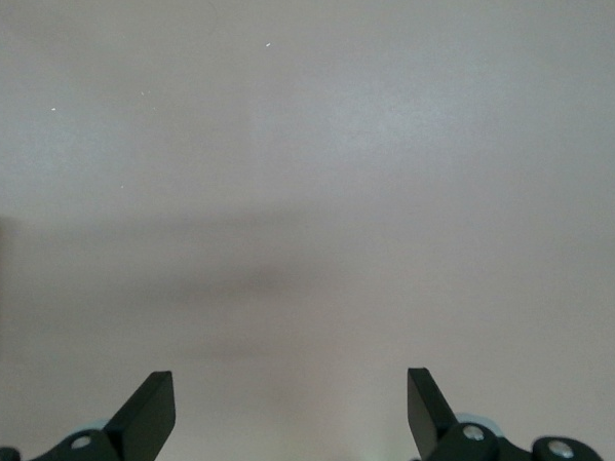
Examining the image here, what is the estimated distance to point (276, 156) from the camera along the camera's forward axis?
23.49 inches

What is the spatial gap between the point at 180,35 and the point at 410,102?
0.347 metres

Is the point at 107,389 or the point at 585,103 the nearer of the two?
the point at 585,103

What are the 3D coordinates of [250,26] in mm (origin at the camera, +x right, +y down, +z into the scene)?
(-82, -293, 569)

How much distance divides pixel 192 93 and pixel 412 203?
0.365 metres

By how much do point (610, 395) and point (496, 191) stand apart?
1.291 ft

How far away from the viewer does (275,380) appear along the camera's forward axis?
65.4 cm

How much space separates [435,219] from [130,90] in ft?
1.622

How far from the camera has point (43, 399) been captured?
0.679 metres

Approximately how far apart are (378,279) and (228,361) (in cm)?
27.9

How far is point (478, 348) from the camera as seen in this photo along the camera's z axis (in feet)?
2.062

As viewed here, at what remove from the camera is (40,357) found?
0.666 m

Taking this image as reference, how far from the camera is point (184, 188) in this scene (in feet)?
2.003

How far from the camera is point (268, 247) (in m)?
0.619

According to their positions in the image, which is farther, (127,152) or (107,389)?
(107,389)

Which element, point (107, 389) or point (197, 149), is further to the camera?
point (107, 389)

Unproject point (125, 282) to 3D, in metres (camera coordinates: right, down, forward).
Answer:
(-0.290, 0.084, 0.639)

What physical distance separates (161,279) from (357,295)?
312 millimetres

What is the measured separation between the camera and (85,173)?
61.4 cm

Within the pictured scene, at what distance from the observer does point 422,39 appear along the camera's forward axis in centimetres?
56.0

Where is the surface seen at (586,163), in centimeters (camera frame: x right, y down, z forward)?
(41.5, -9.9, 57.5)
